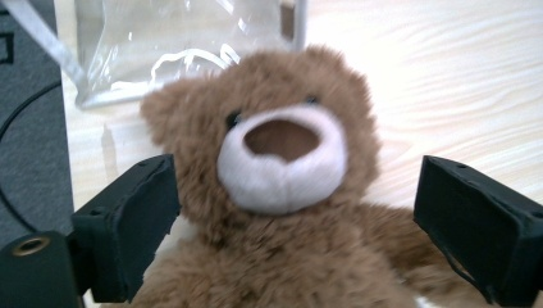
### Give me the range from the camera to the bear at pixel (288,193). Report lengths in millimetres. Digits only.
155

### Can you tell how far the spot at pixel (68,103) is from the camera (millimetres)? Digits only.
236

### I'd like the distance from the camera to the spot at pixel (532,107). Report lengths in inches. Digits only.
11.8

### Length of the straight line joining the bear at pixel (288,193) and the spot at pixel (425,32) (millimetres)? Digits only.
276

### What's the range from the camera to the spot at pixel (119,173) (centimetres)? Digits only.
22.3

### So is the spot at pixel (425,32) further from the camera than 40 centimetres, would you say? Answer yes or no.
no

